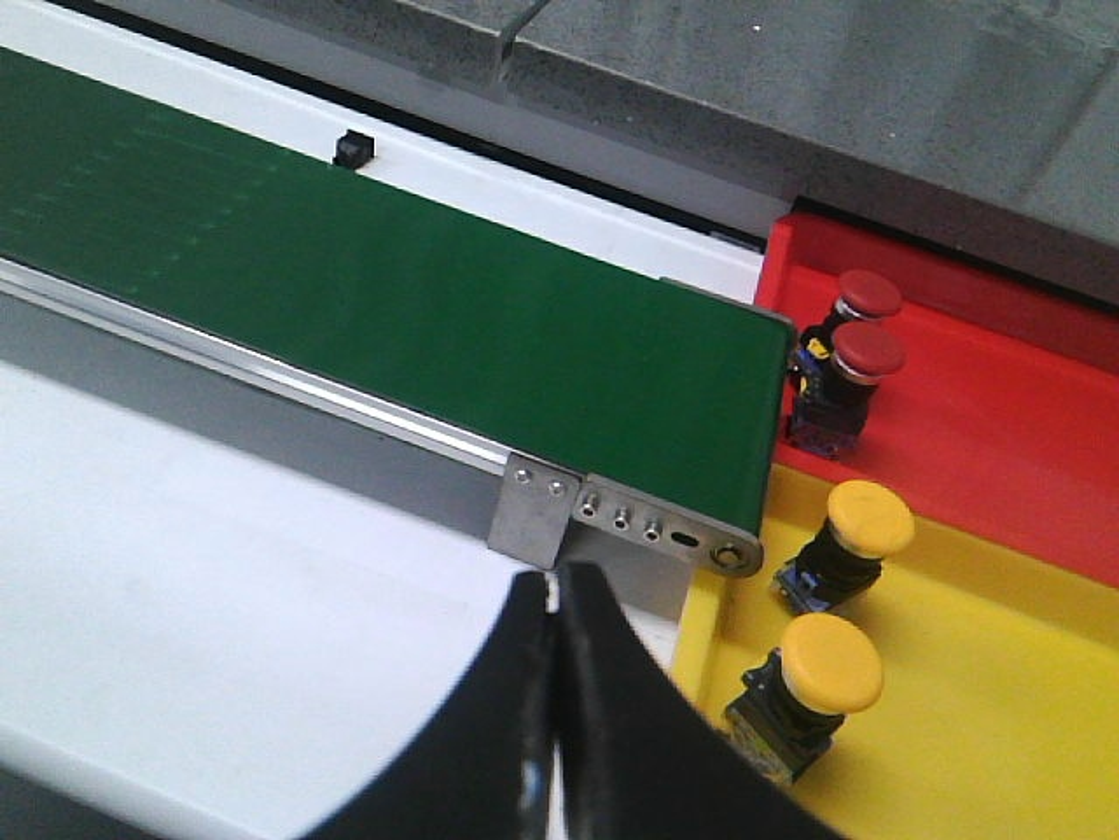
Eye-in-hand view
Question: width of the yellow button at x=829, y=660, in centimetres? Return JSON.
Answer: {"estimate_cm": 3.6}

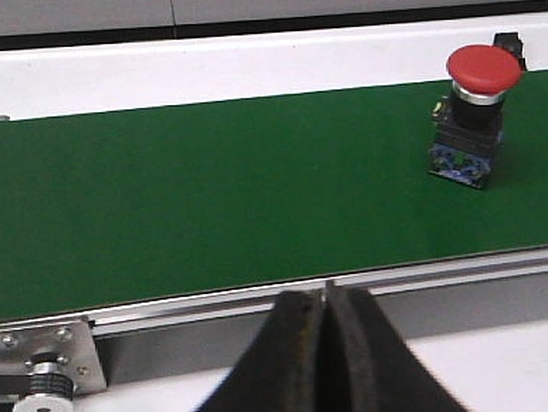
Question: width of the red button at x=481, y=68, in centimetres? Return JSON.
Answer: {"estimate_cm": 3.7}

